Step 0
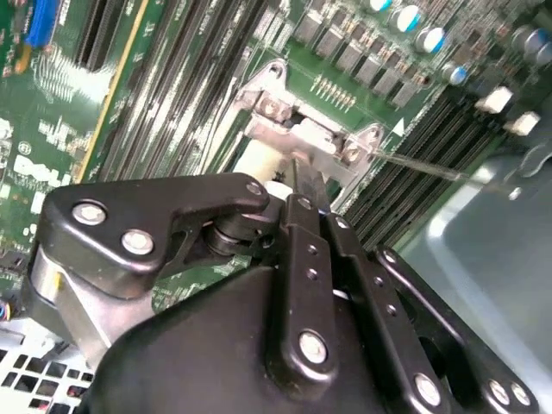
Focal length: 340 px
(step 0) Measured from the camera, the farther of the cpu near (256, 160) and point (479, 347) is the cpu near (256, 160).
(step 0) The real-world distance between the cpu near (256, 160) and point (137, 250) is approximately 3.9 inches.
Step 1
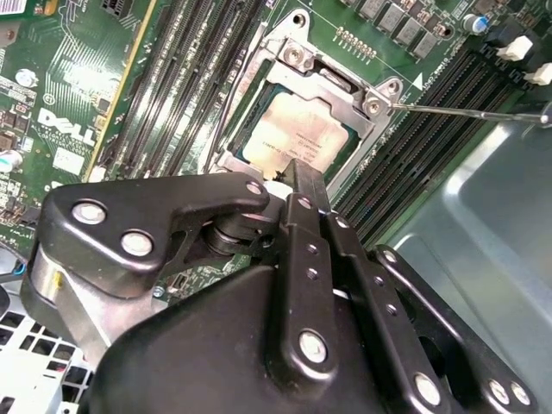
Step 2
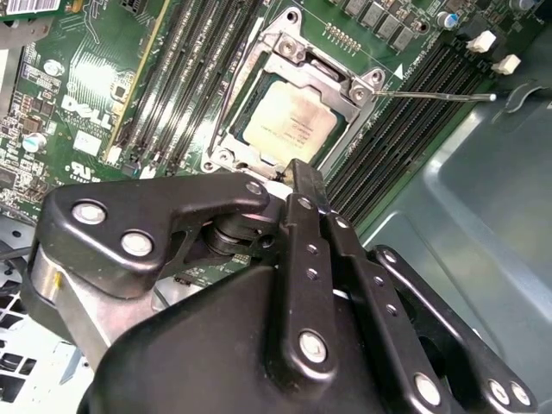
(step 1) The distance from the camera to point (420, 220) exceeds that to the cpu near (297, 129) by 1.4 inches.
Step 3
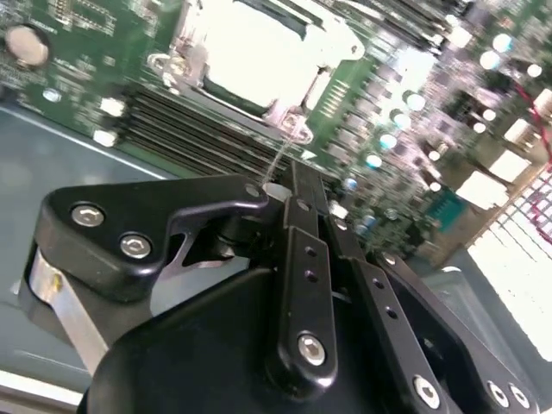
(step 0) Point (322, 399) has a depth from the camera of 2.4 inches.
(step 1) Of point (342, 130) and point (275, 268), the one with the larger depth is point (342, 130).
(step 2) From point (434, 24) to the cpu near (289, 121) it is 3.5 inches.
